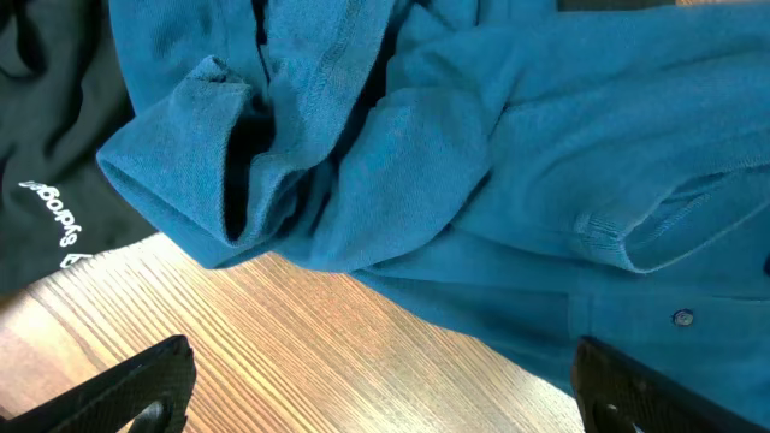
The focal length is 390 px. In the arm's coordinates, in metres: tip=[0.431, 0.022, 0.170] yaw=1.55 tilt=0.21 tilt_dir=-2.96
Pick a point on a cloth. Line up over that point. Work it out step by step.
Cloth: pixel (496, 154)
Spot straight below the gripper: (394, 223)
Offset right in the image ≈ 0.057 m
Offset up in the image ≈ 0.037 m
Image right, in the arm's axes = (cos(yaw), sin(yaw)) = (cos(1.55), sin(1.55)) = (0.021, 1.000)
Image up, in the arm's axes = (-sin(yaw), cos(yaw)) = (-1.000, 0.021)
Move = offset right × image right + offset up × image up = 0.057 × (0.021, 1.000) + 0.037 × (-1.000, 0.021) = (-0.036, 0.058) m
New position = tip + move = (0.431, 0.022) + (-0.036, 0.058) = (0.395, 0.080) m
Distance to move = √((-0.036)² + 0.058²) = 0.068 m
Already lined up (within 0.02 m)? 0.068 ≥ 0.02, so no
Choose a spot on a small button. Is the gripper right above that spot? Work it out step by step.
Small button: pixel (682, 316)
Spot straight below the gripper: (394, 223)
Offset right in the image ≈ 0.175 m
Offset up in the image ≈ -0.058 m
Image right, in the arm's axes = (cos(yaw), sin(yaw)) = (cos(1.55), sin(1.55)) = (0.021, 1.000)
Image up, in the arm's axes = (-sin(yaw), cos(yaw)) = (-1.000, 0.021)
Move = offset right × image right + offset up × image up = 0.175 × (0.021, 1.000) + (-0.058) × (-1.000, 0.021) = (0.062, 0.174) m
New position = tip + move = (0.431, 0.022) + (0.062, 0.174) = (0.493, 0.196) m
Distance to move = √(0.062² + 0.174²) = 0.185 m
Lined up (within 0.02 m)? 0.185 ≥ 0.02, so no
